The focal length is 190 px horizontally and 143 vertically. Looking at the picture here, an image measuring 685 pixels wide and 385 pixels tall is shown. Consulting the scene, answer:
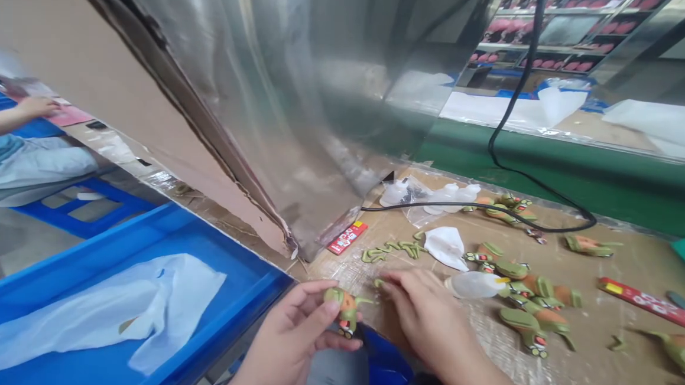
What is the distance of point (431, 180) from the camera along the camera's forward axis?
44.7 cm

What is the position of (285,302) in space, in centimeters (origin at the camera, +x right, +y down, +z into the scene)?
(-6.0, 15.3, 18.8)

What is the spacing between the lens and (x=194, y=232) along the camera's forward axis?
567 mm

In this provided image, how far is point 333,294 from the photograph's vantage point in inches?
7.55

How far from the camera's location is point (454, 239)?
1.069 feet

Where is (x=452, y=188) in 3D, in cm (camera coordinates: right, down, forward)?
(18.5, -0.9, 32.2)

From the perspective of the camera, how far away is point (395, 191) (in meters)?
0.34

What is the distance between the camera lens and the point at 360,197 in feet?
1.00

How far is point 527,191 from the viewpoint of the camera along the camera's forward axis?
44.2cm

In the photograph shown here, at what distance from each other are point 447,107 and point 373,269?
0.90 m

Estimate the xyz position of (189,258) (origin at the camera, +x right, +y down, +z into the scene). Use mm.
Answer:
(-418, 240, 478)

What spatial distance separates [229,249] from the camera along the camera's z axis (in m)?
0.50

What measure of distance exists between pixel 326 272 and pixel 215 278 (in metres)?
0.32

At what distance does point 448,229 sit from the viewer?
342 mm
